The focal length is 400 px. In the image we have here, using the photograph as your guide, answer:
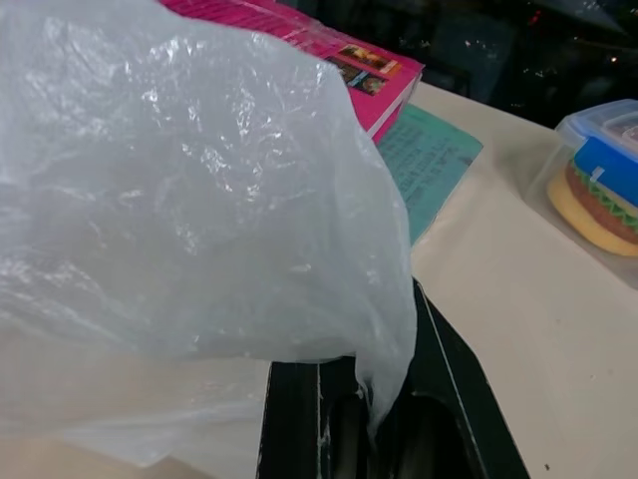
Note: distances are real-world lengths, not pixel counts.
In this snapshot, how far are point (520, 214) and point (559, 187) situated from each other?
1.51 inches

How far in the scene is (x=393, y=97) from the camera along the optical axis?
0.837ft

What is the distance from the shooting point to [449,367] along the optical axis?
0.063 meters

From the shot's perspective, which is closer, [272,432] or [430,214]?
[272,432]

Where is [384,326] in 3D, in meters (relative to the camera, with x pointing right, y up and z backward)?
(0.012, -0.015, -0.067)

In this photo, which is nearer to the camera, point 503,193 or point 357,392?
point 357,392

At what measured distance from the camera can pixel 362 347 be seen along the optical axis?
6.4 centimetres

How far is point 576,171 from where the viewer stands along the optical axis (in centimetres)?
27.9

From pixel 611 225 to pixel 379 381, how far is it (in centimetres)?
30.0

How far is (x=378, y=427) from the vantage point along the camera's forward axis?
6.4 cm

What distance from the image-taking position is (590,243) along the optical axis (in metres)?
0.295

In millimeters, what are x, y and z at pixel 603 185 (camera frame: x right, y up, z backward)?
(196, 37, -263)

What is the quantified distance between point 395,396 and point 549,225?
0.296m

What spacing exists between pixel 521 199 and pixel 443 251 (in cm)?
11.8

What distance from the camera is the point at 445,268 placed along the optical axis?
0.797ft

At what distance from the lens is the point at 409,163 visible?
0.877 feet

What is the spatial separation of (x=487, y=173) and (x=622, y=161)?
0.333 ft

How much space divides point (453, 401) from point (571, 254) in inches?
10.95

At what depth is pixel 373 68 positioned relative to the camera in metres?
0.278

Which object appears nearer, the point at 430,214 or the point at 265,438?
the point at 265,438

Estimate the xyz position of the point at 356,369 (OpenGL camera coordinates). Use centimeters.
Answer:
(0.7, -2.1, -6.3)
